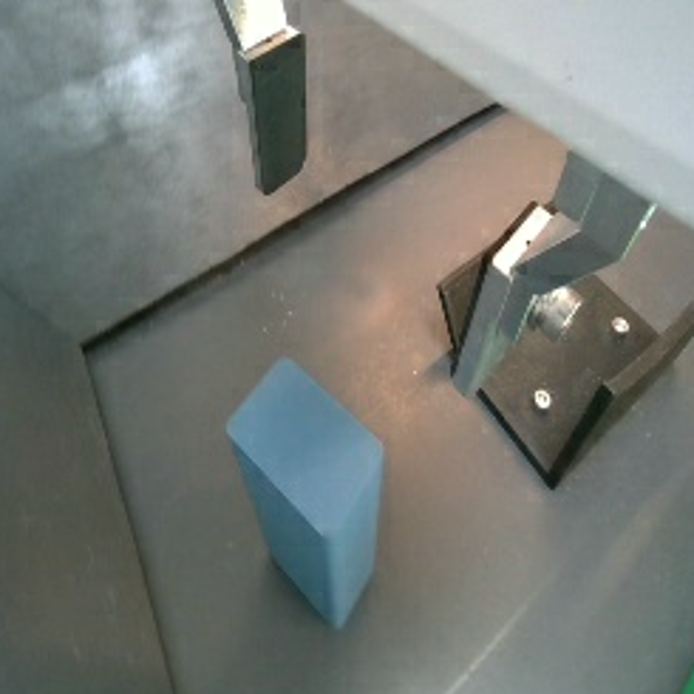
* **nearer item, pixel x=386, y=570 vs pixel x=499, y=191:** pixel x=386, y=570
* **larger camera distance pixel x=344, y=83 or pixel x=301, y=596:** pixel x=344, y=83
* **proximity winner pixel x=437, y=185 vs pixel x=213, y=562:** pixel x=213, y=562
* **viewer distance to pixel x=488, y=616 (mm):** 224
